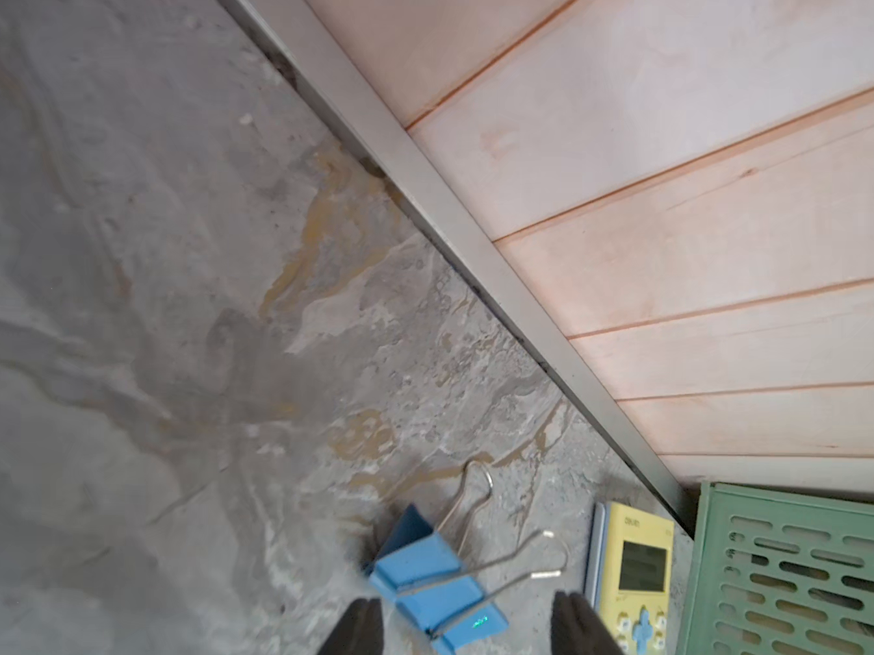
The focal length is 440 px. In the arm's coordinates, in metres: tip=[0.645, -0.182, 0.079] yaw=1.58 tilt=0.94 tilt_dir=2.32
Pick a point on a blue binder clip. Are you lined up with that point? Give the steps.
Blue binder clip: at (420, 576)
Spot straight below the gripper: (340, 554)
Offset right in the image ≈ 0.022 m
Offset up in the image ≈ -0.008 m
Image right, in the arm's axes = (cos(yaw), sin(yaw)) = (cos(1.58), sin(1.58)) = (-0.009, 1.000)
Image up, in the arm's axes = (-sin(yaw), cos(yaw)) = (-1.000, -0.009)
Move = offset right * image right + offset up * image up = 0.022 * (-0.009, 1.000) + (-0.008) * (-1.000, -0.009) = (0.008, 0.022) m
New position = tip + move = (0.645, -0.182) + (0.008, 0.022) = (0.653, -0.160) m
Distance to move = sqrt(0.008^2 + 0.022^2) = 0.023 m
Lined up (within 0.02 m)? 0.023 >= 0.02, so no
